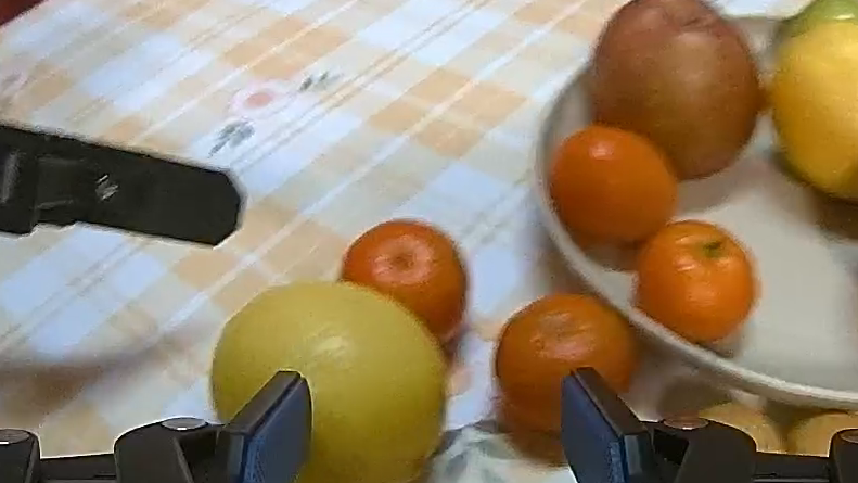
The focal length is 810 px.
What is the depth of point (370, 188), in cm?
30.5
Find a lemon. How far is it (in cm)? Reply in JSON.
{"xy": [332, 393], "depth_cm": 15.0}
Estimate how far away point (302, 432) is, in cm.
12.8
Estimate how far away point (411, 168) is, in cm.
31.2
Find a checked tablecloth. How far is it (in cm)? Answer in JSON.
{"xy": [365, 45], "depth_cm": 38.8}
